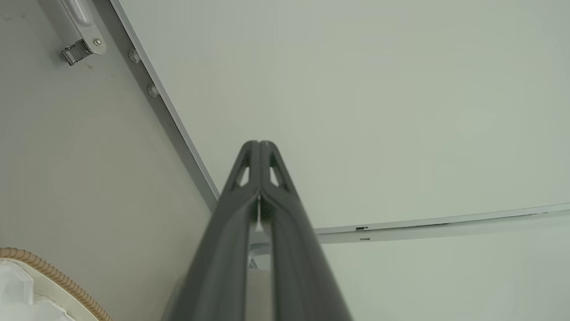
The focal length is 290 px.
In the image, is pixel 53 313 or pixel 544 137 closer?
pixel 53 313

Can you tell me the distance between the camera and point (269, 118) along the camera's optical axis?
0.698 meters

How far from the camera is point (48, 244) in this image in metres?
0.438

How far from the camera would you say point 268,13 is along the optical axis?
546mm

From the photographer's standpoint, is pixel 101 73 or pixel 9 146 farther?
pixel 101 73

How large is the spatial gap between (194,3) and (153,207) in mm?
497

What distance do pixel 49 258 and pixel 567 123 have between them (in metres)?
1.028

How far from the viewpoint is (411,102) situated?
639 millimetres

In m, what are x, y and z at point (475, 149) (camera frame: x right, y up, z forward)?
(0.436, 0.027, 0.694)

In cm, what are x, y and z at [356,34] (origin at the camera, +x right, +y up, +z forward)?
(14.2, 25.0, 55.8)

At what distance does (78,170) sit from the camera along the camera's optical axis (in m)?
0.505

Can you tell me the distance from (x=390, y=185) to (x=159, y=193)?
0.615 meters

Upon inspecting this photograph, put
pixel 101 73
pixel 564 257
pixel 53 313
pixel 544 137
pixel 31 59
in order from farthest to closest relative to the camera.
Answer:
pixel 564 257 → pixel 544 137 → pixel 101 73 → pixel 31 59 → pixel 53 313

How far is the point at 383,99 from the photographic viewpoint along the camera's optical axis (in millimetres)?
640

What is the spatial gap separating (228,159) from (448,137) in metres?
0.542

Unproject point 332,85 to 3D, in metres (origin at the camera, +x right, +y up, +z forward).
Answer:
(0.106, 0.168, 0.632)

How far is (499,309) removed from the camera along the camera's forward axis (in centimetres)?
108.5

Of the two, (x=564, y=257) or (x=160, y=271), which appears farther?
(x=564, y=257)

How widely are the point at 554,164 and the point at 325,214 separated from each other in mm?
552

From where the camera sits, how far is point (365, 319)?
48.21 inches

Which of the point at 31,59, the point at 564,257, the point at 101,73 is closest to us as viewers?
the point at 31,59

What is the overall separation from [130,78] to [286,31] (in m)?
0.411

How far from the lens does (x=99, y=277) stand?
0.529 meters
